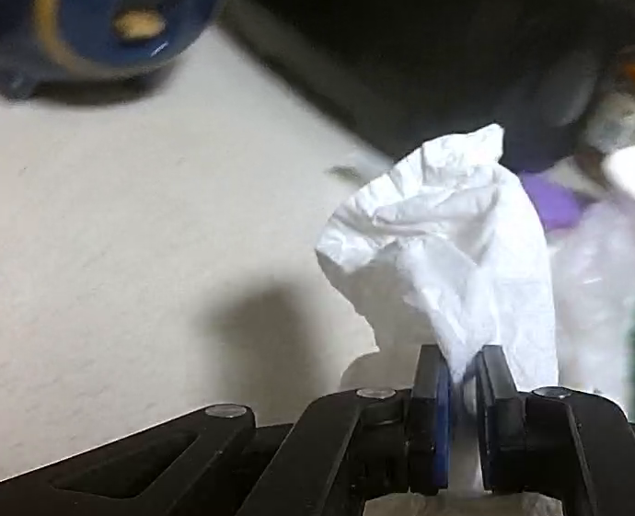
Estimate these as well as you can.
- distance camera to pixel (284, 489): 7.8 cm
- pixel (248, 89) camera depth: 48.2 cm
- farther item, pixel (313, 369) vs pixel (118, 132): pixel (118, 132)
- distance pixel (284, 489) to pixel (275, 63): 49.5 cm
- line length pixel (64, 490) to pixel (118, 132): 32.4 cm
